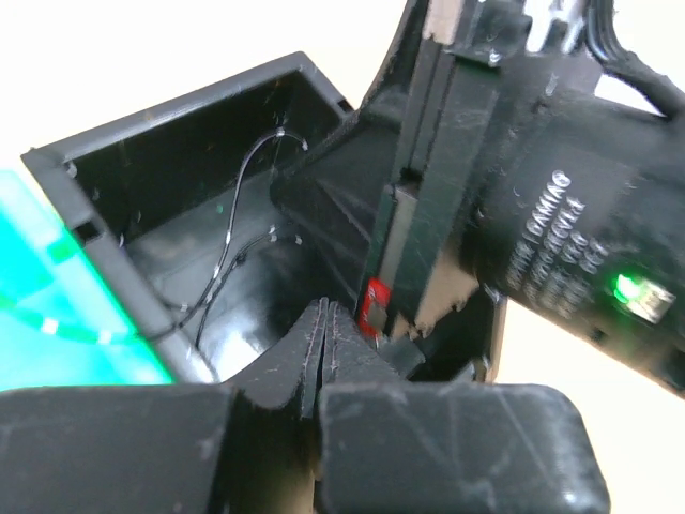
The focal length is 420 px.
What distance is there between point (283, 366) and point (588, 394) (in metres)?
0.246

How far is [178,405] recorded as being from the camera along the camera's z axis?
0.033 metres

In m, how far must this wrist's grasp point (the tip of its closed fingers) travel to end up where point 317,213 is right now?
0.037

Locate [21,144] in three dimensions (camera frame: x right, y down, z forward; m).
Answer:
(-0.162, -0.060, 0.208)

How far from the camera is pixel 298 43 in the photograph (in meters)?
0.283

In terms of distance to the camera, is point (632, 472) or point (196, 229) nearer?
point (196, 229)

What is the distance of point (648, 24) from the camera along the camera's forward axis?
33.9 centimetres

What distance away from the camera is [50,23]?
23.3cm

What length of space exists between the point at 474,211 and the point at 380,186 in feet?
0.146

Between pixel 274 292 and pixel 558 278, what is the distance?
15.7 cm

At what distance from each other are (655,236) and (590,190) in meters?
0.014

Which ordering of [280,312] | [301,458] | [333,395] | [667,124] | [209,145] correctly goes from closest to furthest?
[333,395]
[301,458]
[667,124]
[209,145]
[280,312]

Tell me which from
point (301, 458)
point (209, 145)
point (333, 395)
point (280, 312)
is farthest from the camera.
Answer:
point (280, 312)

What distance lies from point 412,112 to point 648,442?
11.12 inches

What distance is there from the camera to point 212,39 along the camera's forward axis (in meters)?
0.263

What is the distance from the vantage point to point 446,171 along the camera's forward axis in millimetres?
88

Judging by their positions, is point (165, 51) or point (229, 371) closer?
point (229, 371)

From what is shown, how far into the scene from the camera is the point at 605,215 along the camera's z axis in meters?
0.079

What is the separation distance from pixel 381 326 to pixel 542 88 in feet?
0.230

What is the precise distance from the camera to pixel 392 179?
106 millimetres

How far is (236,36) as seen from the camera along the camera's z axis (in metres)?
0.269

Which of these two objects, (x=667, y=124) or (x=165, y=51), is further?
(x=165, y=51)

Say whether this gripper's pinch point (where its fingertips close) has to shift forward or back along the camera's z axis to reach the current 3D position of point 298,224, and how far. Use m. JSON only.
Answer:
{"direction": "forward", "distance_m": 0.023}

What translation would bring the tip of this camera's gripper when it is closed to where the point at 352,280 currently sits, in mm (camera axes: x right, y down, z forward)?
(8, -10, 3)

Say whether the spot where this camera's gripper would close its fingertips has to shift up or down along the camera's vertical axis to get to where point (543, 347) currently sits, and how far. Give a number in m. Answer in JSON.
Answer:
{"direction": "down", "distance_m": 0.037}

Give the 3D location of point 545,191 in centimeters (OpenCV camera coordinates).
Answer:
(4.1, -1.5, 8.5)

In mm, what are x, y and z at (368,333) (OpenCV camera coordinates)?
(7, 21, 126)
